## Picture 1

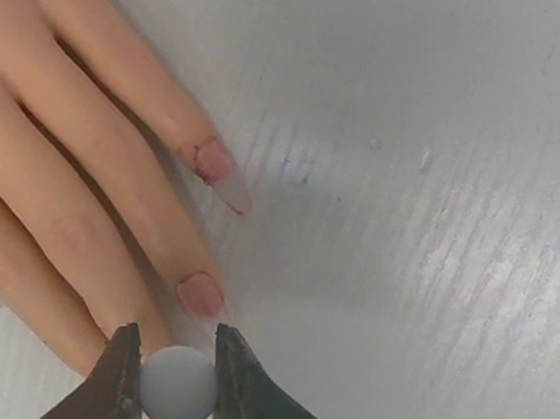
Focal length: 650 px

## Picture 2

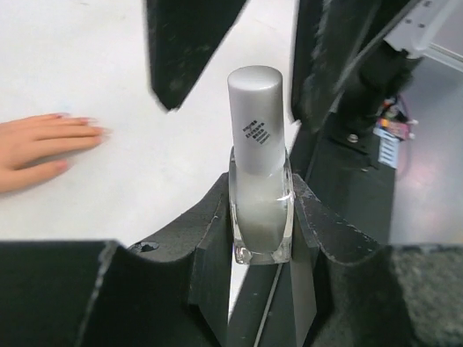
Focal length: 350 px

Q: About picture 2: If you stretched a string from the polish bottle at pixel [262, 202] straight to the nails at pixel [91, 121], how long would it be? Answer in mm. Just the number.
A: 411
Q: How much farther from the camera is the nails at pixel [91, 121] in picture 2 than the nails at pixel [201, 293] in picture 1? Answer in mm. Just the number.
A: 296
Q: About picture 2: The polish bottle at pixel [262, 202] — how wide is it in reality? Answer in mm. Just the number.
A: 21
